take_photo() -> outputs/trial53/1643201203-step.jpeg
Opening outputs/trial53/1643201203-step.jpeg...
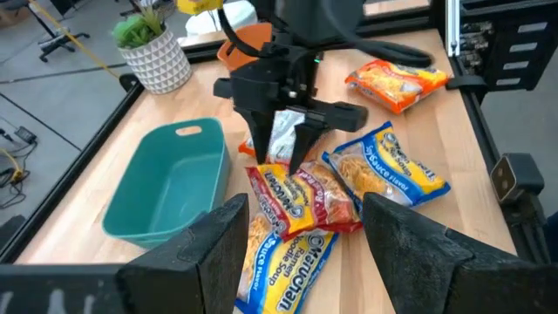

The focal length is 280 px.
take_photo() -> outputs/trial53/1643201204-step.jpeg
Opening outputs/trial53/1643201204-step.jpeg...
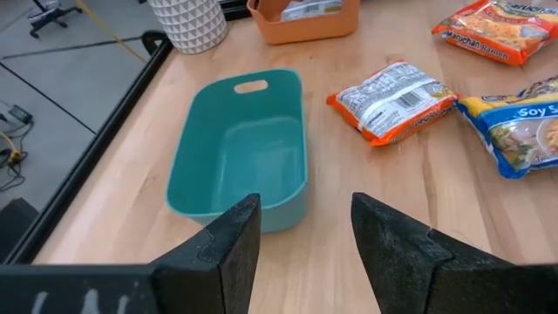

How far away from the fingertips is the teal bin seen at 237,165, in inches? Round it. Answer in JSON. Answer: {"answer_in": 11}
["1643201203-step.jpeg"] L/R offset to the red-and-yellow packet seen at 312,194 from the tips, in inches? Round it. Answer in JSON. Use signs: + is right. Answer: {"right_in": 1}
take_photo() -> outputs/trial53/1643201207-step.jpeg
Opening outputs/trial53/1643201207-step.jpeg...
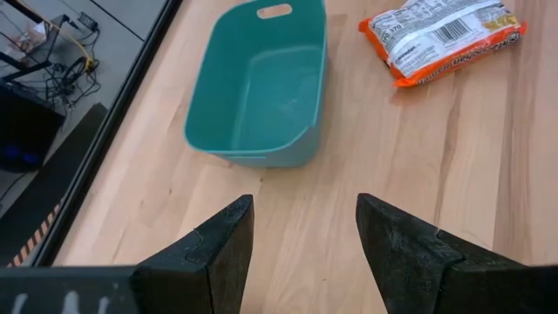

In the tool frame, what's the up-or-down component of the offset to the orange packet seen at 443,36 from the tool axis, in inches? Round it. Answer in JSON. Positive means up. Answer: {"up_in": 3}
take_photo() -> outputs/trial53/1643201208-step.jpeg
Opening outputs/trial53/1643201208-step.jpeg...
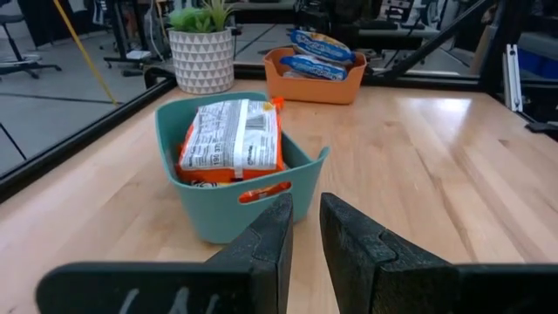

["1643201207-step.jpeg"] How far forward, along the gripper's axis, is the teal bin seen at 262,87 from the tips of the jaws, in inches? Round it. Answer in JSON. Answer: {"answer_in": 12}
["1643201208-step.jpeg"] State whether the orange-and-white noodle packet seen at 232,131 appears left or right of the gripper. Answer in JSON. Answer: {"answer": "left"}
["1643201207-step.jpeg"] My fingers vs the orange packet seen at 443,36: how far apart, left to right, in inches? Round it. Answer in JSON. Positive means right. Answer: {"right_in": 6}
